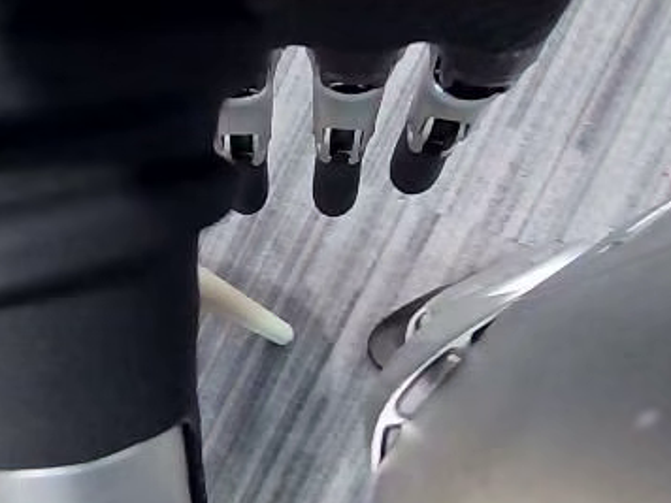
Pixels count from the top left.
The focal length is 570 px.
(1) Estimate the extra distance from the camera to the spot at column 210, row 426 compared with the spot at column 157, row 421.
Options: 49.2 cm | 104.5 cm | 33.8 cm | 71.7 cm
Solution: 49.2 cm
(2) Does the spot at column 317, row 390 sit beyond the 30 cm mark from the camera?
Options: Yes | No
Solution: Yes
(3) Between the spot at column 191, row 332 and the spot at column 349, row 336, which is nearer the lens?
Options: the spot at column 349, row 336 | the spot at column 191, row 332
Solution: the spot at column 191, row 332
